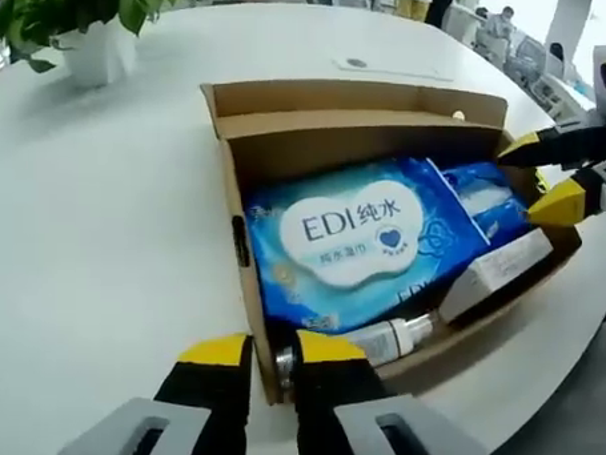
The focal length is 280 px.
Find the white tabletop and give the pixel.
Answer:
[49, 225]

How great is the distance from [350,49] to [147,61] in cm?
42.8

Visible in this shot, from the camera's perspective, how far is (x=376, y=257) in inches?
7.50

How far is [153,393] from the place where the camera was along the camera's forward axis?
151 mm

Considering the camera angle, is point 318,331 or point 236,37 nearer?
point 318,331

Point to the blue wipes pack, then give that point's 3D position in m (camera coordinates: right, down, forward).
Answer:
(349, 241), at (0.033, 0.010, 0.196)

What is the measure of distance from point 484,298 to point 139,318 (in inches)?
9.93

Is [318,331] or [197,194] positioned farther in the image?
[197,194]

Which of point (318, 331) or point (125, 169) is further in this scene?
point (125, 169)

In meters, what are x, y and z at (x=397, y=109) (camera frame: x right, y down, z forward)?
(0.137, -0.162, 0.355)

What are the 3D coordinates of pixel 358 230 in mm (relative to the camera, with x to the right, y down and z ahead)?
(40, 3, 199)

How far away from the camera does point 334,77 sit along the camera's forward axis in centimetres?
42.1

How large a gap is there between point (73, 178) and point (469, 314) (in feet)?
1.414

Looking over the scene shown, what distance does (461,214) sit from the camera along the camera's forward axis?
0.657ft

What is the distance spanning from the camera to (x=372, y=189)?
21.5 centimetres

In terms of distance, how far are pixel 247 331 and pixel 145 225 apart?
0.132 m

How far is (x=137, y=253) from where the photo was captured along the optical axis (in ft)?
0.685

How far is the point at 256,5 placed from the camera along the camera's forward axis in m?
0.721

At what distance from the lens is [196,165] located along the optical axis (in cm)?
27.2
